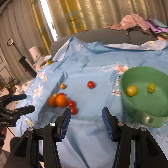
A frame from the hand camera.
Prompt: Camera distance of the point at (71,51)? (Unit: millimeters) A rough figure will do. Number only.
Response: 624

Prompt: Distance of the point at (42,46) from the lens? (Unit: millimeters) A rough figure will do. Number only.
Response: 1137

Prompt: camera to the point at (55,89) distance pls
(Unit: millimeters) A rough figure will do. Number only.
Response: 352

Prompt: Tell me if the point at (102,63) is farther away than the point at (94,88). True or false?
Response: True.

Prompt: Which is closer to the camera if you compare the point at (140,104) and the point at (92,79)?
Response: point at (140,104)

